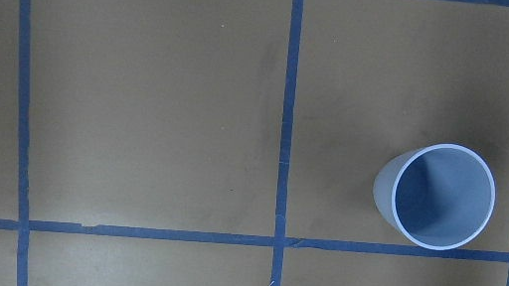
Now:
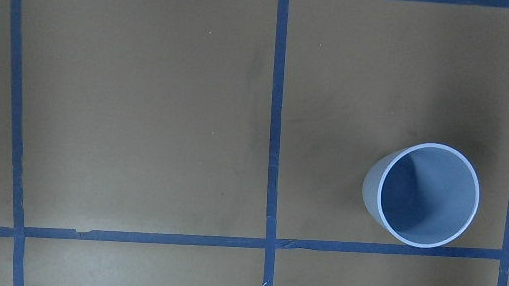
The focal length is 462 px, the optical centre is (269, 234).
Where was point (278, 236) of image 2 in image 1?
[287, 235]
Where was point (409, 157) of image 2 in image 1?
[423, 157]
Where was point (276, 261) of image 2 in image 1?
[284, 260]
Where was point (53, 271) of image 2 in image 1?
[57, 265]
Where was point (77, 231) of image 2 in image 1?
[83, 225]
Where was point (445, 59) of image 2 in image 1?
[461, 58]
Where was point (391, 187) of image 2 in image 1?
[404, 187]
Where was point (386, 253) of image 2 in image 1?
[395, 254]
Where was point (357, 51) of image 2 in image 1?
[371, 48]
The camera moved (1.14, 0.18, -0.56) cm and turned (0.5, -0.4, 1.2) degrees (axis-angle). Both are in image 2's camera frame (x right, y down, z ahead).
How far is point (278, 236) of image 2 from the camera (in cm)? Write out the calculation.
In image 1: (287, 235)
Lens distortion: small
Without the rotation = (287, 235) rotated by (-0.5, 0.4, -1.2) degrees = (290, 239)
Parallax in x = 290 − 278 = 12 px
Pixels from centre = 290 − 269 = 21 px
Depth = (focal length × move right − pixels from centre × move ahead) ÷ parallax = (462 × 1.14 − 21 × (-0.56)) ÷ 12 = (526.68 − (-11.76)) ÷ 12 = 538.44 ÷ 12 = 44.9 cm
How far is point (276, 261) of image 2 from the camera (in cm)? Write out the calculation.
In image 1: (284, 260)
Lens distortion: small
Without the rotation = (284, 260) rotated by (-0.5, 0.4, -1.2) degrees = (288, 264)
Parallax in x = 288 − 276 = 12 px
Pixels from centre = 288 − 269 = 19 px
Depth = (focal length × move right − pixels from centre × move ahead) ÷ parallax = (462 × 1.14 − 19 × (-0.56)) ÷ 12 = (526.68 − (-10.64)) ÷ 12 = 537.32 ÷ 12 = 44.8 cm
